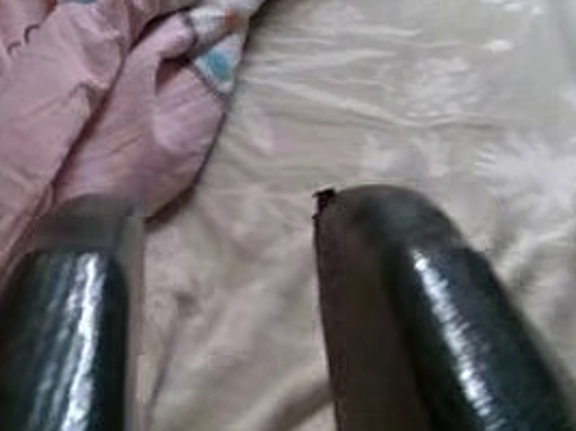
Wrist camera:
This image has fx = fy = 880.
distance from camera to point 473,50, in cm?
73.9 centimetres
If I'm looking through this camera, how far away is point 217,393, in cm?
47.1 centimetres
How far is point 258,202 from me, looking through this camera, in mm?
589 millimetres
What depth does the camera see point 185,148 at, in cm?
57.6 centimetres
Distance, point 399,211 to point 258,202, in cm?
50.4 centimetres
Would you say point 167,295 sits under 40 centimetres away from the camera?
no
